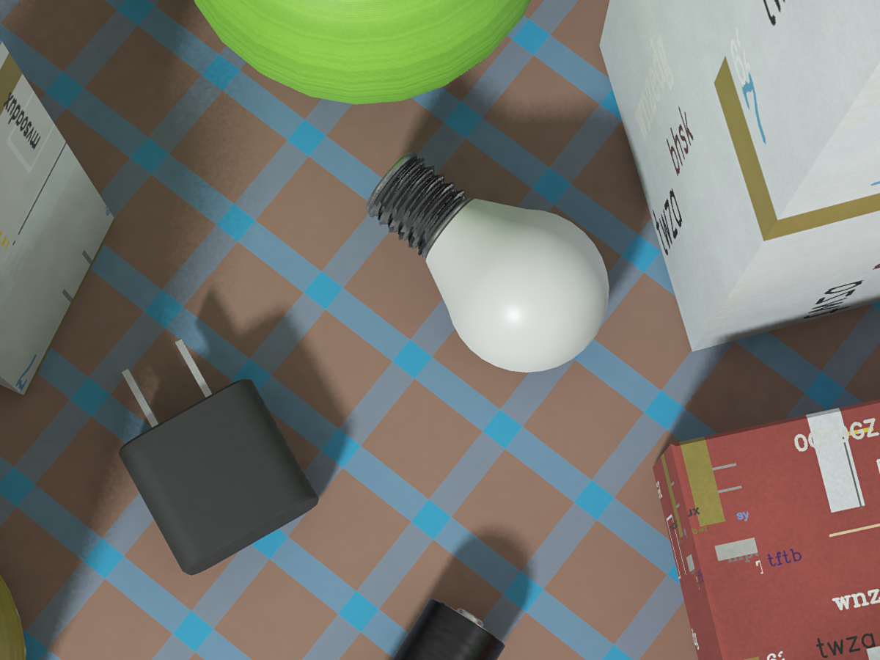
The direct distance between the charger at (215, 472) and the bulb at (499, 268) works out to 71 millimetres.
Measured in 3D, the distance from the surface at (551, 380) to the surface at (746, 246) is 88 millimetres.
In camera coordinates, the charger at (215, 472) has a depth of 393 millimetres.
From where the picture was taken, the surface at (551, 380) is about 415 millimetres away.
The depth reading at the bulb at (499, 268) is 387 millimetres.
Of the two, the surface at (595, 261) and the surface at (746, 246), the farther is the surface at (595, 261).
